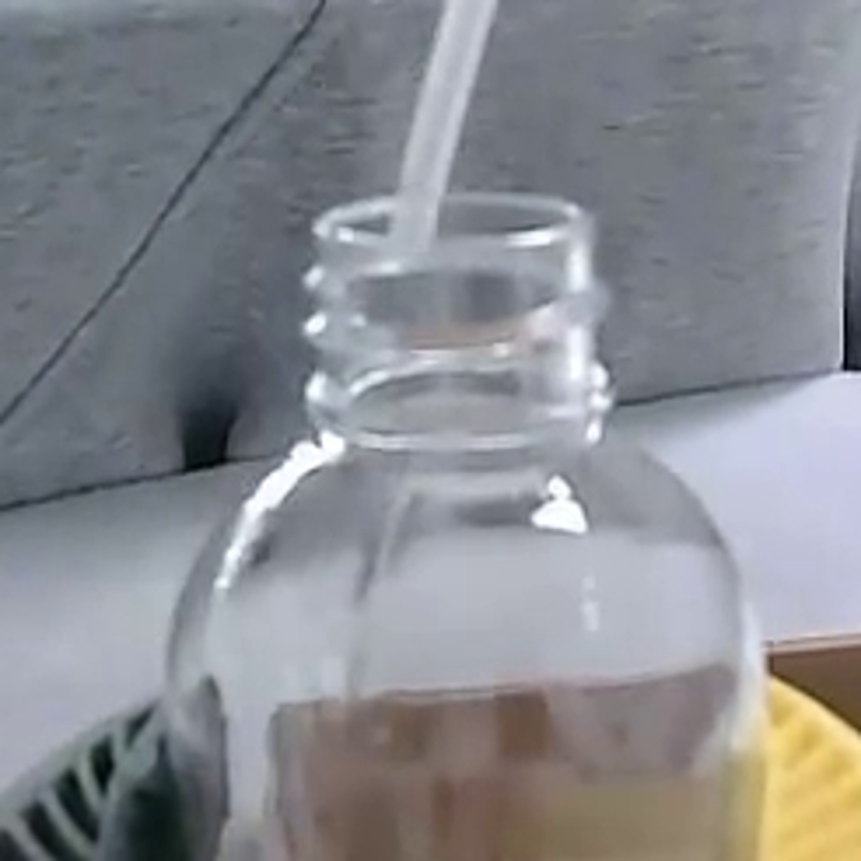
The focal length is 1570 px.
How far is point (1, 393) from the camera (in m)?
0.402
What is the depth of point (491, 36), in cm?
35.5
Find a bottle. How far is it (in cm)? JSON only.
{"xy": [463, 715], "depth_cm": 10.1}
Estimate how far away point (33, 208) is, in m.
0.348
